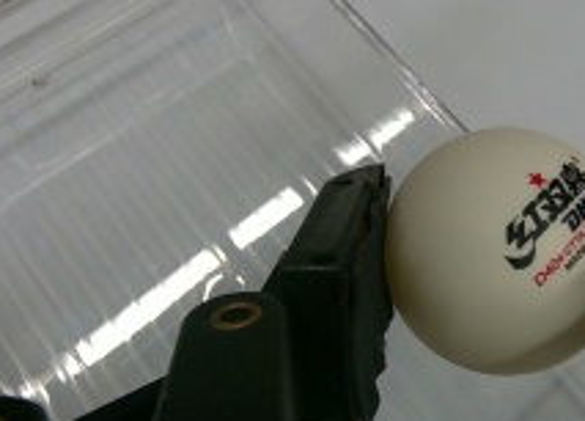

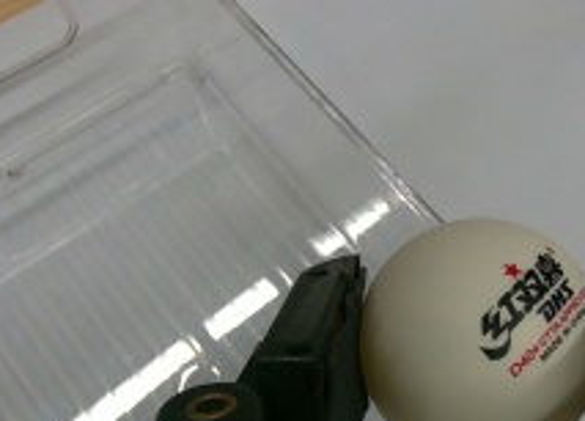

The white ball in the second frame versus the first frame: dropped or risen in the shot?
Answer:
Dropped
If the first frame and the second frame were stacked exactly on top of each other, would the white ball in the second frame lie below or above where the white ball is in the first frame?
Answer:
Below
